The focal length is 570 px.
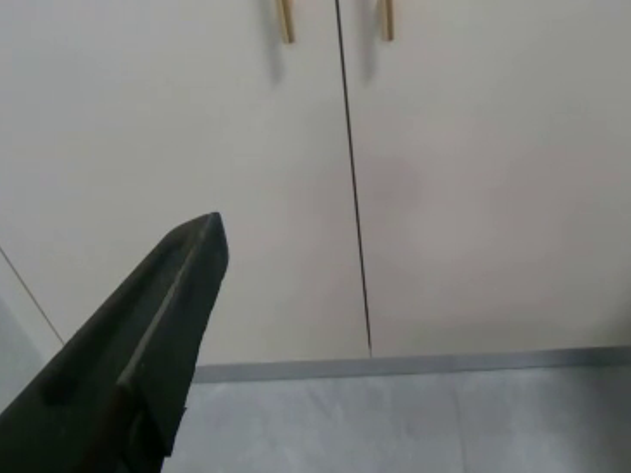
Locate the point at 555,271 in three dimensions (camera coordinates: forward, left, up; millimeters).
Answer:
(627, -281, -41)

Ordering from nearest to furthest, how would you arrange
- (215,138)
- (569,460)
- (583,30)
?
(583,30), (215,138), (569,460)

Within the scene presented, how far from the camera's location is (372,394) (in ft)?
2.713

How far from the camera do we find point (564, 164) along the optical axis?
0.535 m

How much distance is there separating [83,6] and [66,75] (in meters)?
0.064

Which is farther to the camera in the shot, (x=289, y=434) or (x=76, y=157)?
(x=289, y=434)

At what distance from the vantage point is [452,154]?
1.755 feet

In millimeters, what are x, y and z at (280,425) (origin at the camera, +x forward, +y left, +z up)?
(807, 47, -270)

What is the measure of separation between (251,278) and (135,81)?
0.807 feet

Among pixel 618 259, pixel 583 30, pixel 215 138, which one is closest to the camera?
pixel 583 30

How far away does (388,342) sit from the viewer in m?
0.725

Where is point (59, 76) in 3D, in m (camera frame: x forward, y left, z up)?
(0.504, 0.209, 0.132)

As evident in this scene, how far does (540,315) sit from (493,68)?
343mm

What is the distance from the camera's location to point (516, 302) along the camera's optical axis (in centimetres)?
66.5

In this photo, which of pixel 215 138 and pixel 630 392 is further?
pixel 630 392

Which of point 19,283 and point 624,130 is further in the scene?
point 19,283

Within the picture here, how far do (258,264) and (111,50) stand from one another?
0.846ft

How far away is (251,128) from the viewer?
1.731ft

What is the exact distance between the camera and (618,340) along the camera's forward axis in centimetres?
70.0

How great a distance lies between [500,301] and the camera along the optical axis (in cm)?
66.5

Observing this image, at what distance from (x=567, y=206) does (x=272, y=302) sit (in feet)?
1.158

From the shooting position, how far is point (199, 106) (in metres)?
0.516

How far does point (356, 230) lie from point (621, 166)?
279mm
